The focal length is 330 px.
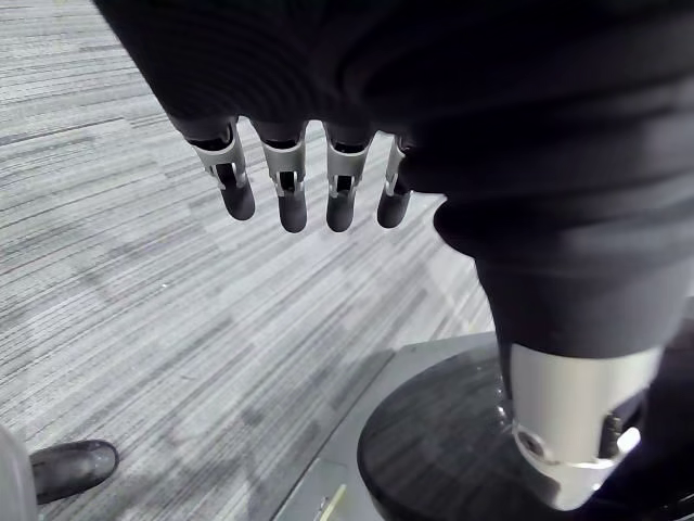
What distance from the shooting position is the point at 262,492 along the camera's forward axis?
1.927ft

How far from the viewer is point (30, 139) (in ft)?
1.751

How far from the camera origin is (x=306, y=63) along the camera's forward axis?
0.061 metres

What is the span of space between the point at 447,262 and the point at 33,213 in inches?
40.35

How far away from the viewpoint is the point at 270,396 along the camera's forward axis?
0.642 meters

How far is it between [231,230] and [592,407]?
698 mm

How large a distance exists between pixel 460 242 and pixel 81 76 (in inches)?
32.83

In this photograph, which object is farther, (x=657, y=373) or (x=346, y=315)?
(x=346, y=315)

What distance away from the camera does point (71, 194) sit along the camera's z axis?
1.790ft

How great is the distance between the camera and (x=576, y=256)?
0.052m

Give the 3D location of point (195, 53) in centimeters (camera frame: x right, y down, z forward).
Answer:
(-3.1, -4.2, 6.4)

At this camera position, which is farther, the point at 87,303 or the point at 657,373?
the point at 87,303

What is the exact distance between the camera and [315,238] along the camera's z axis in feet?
2.658

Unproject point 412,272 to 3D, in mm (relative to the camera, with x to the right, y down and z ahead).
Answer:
(176, 6, 999)

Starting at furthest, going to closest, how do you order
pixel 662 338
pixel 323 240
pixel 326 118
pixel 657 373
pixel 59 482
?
pixel 323 240 → pixel 59 482 → pixel 657 373 → pixel 326 118 → pixel 662 338

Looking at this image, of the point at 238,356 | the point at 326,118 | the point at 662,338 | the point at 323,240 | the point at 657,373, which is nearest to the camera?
the point at 662,338

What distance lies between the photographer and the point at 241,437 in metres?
0.591

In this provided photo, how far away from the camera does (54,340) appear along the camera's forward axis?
484 millimetres

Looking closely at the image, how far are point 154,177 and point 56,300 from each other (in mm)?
267

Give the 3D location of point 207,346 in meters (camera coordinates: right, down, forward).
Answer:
(-0.269, 0.138, 0.601)

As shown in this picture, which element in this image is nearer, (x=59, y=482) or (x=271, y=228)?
(x=59, y=482)

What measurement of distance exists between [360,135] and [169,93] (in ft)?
0.207

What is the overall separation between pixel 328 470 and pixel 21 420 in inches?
18.79
